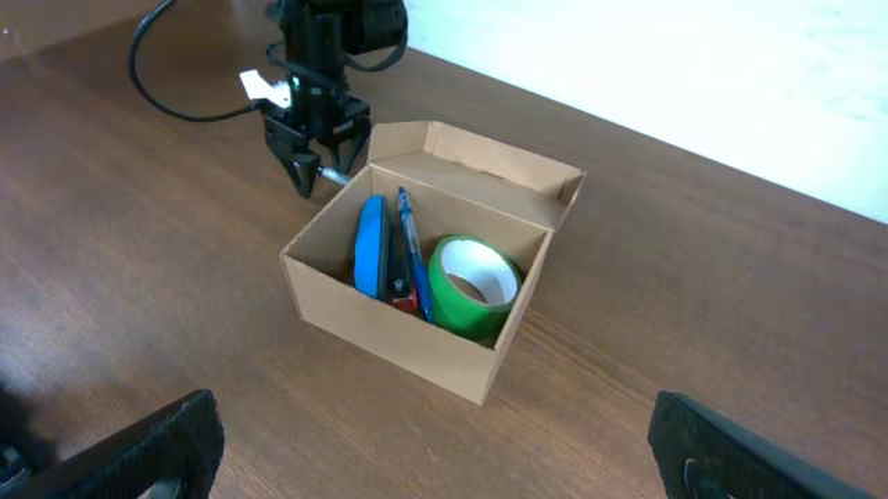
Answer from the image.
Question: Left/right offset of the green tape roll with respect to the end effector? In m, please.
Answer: Right: 0.024 m

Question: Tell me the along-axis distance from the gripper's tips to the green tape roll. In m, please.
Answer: ~0.325 m

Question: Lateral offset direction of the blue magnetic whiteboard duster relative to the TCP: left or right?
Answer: Left

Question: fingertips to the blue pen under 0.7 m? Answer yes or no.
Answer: Yes

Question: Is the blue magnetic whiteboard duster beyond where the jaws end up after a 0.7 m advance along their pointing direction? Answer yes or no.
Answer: No

